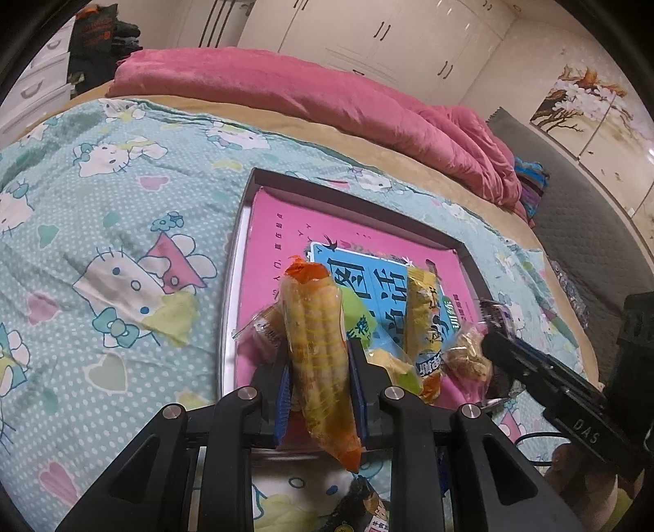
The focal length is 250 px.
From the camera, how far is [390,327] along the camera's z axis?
8.20 inches

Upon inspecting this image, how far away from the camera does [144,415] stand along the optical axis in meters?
0.098

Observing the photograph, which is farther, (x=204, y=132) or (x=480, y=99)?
(x=480, y=99)

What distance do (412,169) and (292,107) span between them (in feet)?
1.004

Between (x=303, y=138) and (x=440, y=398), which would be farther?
(x=303, y=138)

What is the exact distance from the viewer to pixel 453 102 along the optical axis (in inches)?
81.89

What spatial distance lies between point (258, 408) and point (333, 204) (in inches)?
8.94

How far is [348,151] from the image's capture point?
417 mm

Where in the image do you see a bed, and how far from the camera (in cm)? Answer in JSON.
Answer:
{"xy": [123, 229], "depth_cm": 15.1}

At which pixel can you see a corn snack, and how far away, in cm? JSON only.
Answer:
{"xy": [315, 340], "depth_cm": 9.1}

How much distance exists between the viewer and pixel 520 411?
0.698 feet

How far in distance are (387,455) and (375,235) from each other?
0.226 meters

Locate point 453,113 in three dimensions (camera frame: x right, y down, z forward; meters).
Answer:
(0.589, -0.745, 0.829)

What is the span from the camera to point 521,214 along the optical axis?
1.145 metres

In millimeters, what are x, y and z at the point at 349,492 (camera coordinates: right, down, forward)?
(17, 131, 115)

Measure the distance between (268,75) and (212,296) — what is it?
0.496 meters

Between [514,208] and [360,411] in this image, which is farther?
[514,208]

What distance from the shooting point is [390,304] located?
0.225 meters

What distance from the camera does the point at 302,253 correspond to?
216 millimetres
